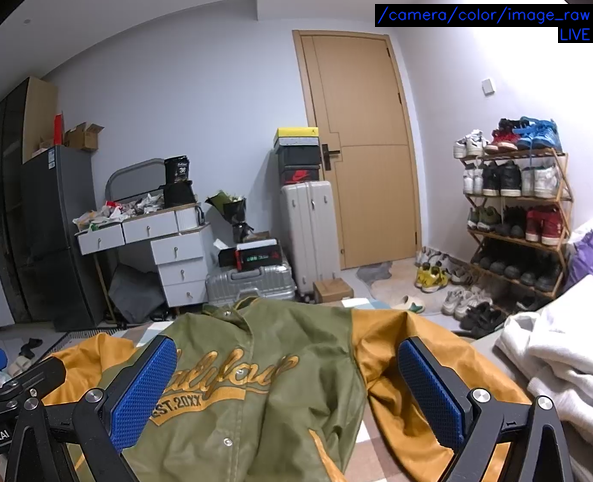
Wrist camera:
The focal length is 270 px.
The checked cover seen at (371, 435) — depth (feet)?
0.8

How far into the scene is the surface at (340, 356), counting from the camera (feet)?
1.1

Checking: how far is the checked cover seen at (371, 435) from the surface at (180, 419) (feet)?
0.8

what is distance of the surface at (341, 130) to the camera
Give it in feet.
6.1

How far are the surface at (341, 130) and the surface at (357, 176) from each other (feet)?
1.2

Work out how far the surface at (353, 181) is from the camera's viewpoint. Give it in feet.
6.3

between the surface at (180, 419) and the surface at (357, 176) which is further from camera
surface at (357, 176)

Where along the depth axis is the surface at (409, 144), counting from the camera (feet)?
6.3

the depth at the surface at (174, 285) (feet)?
4.8

